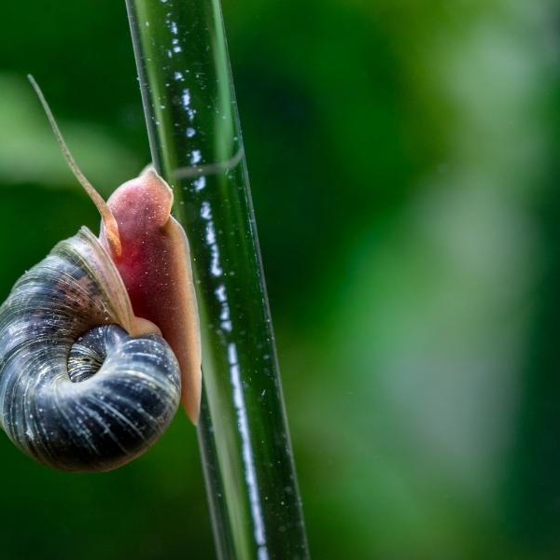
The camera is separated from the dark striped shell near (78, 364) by 8 cm.
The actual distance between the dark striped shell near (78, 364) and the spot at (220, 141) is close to 2 cm.
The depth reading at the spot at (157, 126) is 8 cm.
